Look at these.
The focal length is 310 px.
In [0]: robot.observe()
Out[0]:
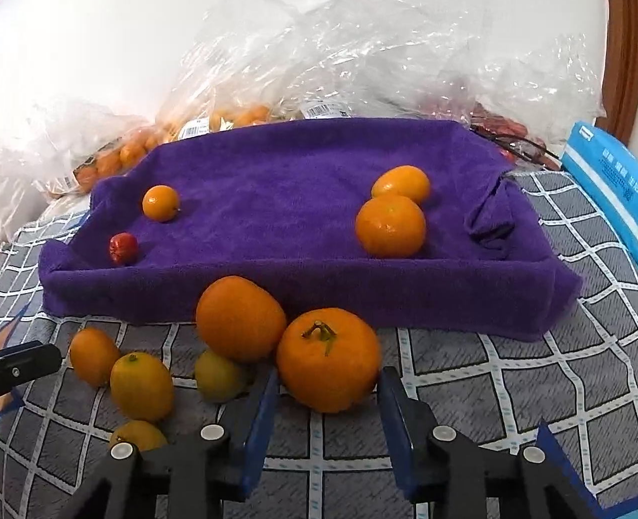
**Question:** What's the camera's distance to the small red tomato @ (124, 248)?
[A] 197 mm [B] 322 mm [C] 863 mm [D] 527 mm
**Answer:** A

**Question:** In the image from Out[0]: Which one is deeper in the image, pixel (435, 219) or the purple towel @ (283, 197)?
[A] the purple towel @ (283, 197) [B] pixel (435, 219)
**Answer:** A

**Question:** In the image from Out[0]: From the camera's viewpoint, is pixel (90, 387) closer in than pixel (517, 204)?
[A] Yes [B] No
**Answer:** A

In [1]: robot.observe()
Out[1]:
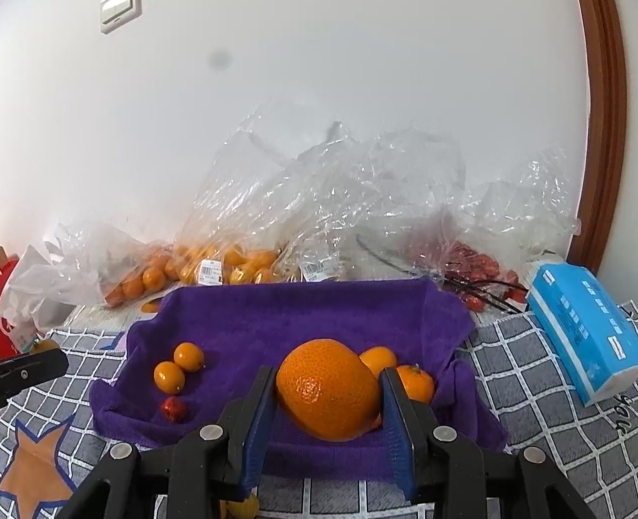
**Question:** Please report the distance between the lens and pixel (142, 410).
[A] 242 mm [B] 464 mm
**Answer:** A

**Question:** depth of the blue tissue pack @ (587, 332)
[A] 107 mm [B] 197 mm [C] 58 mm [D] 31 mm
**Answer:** B

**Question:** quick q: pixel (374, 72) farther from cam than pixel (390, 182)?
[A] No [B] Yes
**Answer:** B

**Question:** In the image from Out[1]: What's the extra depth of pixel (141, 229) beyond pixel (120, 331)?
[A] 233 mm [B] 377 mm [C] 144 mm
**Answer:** C

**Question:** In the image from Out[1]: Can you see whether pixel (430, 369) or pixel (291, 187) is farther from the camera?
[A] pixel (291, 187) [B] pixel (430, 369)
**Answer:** A

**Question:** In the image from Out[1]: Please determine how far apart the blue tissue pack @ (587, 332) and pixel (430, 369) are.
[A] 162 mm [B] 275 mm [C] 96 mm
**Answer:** A

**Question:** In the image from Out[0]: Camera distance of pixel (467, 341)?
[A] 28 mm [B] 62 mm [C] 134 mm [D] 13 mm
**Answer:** C

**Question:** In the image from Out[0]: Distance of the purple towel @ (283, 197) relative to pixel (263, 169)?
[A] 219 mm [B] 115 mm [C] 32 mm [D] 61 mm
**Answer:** D

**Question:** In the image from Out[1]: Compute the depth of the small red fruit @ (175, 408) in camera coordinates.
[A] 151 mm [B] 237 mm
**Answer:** B

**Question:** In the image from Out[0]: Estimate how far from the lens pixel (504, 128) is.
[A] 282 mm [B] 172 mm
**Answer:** A

